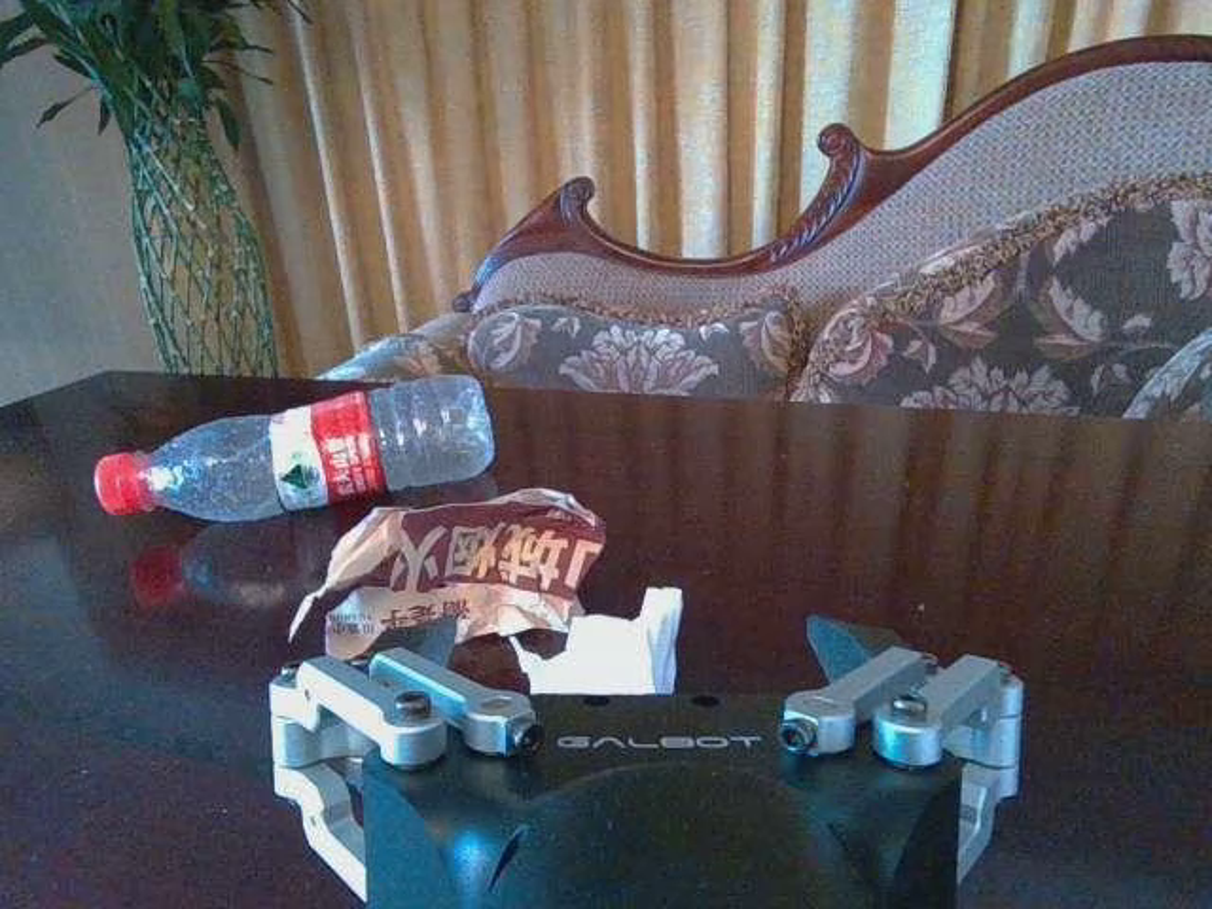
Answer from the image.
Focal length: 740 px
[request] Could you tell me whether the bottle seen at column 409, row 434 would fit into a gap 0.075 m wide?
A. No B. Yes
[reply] B. Yes
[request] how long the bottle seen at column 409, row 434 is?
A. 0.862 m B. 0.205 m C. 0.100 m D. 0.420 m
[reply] B. 0.205 m
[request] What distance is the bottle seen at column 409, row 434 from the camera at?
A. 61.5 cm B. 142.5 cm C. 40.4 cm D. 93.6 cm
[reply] C. 40.4 cm
